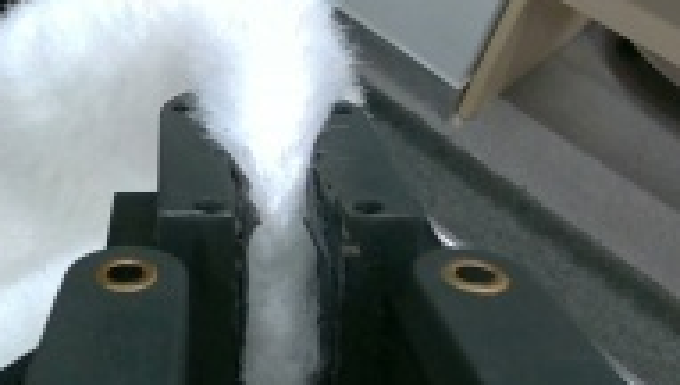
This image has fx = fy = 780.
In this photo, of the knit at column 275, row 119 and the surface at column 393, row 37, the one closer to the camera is the knit at column 275, row 119.
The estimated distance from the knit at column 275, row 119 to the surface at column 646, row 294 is one hundred forty centimetres.
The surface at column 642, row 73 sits one hundred eighty-five centimetres from the camera.
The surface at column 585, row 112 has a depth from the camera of one hundred seventy-one centimetres.
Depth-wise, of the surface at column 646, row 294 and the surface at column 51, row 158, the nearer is the surface at column 51, row 158.
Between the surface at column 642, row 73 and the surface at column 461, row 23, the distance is fifty-eight centimetres.
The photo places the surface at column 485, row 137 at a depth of one hundred fifty-eight centimetres.
